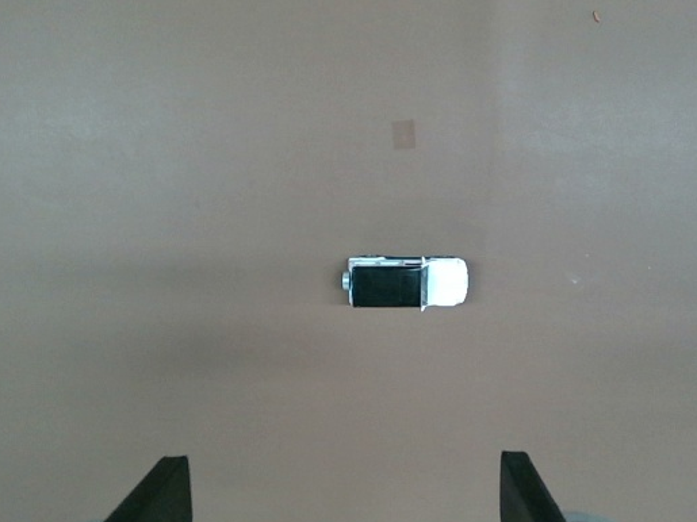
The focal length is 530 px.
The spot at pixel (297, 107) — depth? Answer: 548 mm
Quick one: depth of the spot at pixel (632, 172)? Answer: 530 mm
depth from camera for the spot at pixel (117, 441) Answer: 626 mm
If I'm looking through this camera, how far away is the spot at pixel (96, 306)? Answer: 602 mm
